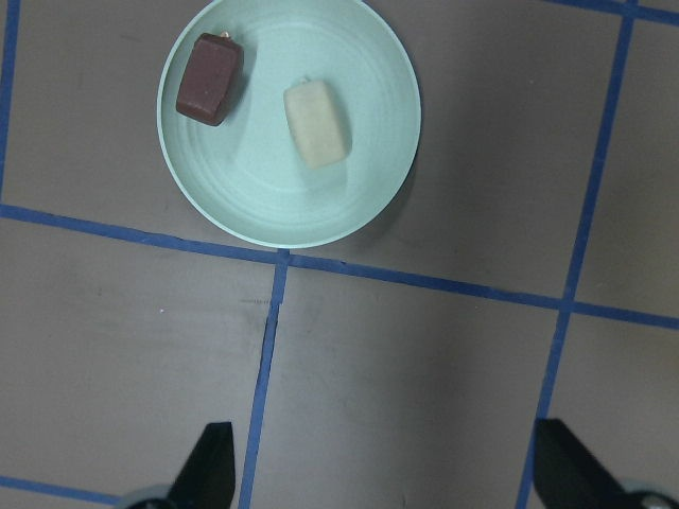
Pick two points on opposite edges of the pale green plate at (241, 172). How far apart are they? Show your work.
Real span ≈ 19.7 cm
Edge pixels: (158, 124), (419, 124)
Span in the image = 419 - 158 = 261 px
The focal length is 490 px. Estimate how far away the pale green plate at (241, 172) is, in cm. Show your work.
Depth = focal length × real span / span in the image = 490 × 19.7 / 261 = 37.0 cm
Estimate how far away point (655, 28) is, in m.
0.386
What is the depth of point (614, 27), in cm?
38.6
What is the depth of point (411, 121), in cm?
37.6
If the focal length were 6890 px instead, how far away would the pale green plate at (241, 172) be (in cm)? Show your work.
Depth = focal length × real span / span in the image = 6890 × 19.7 / 261 = 520.0 cm
